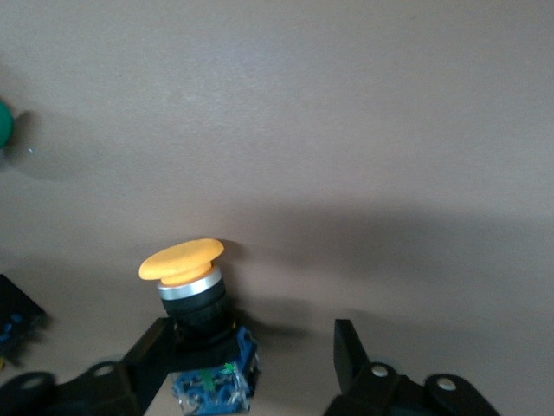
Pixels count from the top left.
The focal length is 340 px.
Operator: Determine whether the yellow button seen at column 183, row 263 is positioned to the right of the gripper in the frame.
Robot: nope
